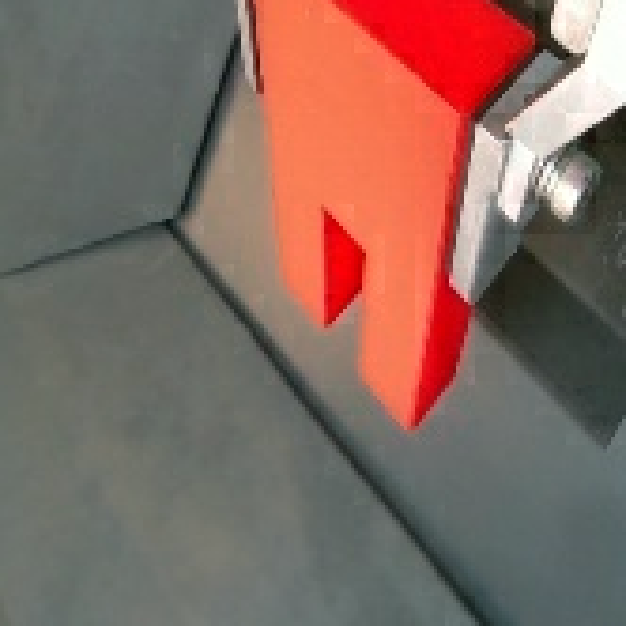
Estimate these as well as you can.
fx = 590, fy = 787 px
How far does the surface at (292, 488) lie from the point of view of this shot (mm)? 375 mm
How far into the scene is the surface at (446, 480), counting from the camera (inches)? 13.7 in
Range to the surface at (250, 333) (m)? 0.418 m
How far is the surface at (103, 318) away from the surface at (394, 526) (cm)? 23.2 cm
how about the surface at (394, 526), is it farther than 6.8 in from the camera yes
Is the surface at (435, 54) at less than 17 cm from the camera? yes
